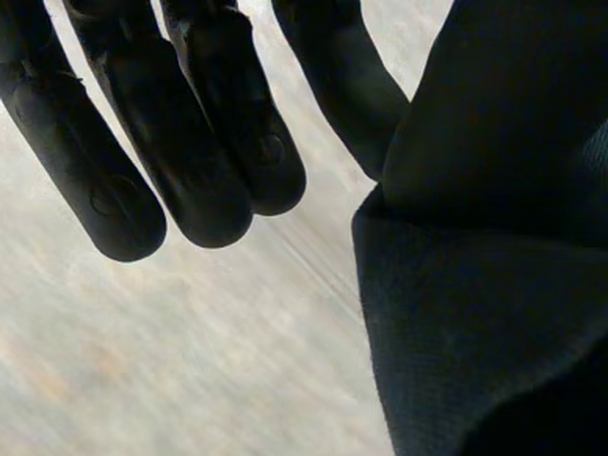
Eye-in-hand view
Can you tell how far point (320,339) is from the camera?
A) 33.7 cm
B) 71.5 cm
B)

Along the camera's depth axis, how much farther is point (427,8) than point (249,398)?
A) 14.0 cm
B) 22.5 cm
A)

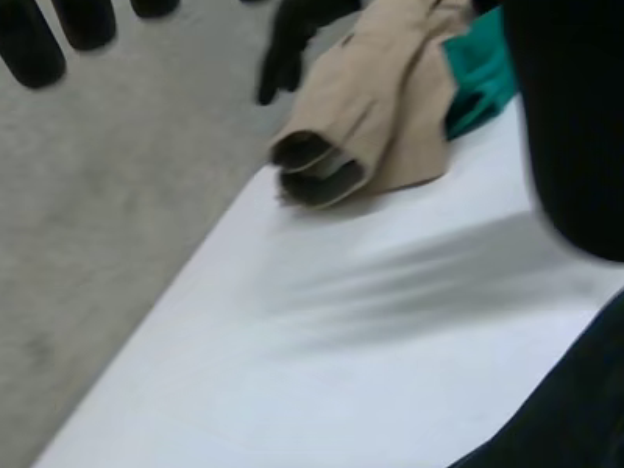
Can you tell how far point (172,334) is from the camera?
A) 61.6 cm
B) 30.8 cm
A)

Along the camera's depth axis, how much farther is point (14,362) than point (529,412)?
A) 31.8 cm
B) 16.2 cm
A)

